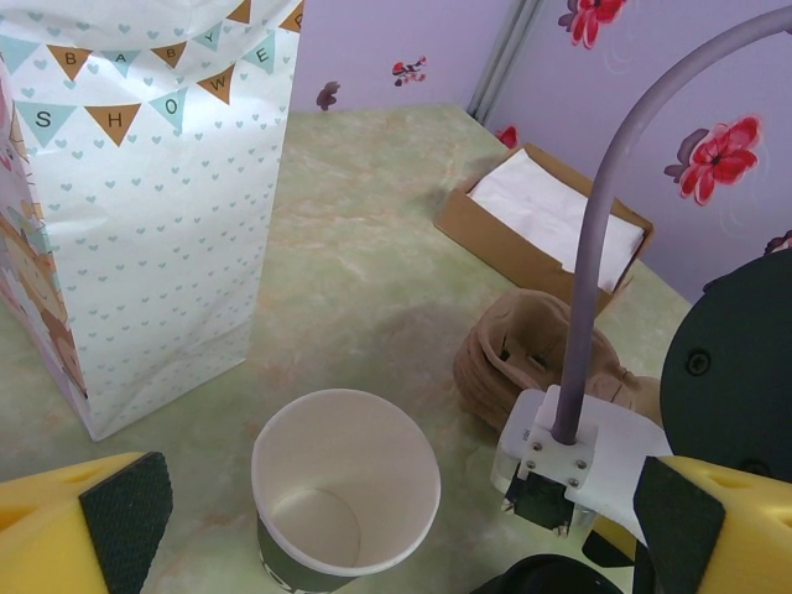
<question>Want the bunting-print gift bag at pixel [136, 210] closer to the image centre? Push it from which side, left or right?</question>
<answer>left</answer>
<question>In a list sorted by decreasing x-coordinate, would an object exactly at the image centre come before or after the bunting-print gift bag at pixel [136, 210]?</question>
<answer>before</answer>
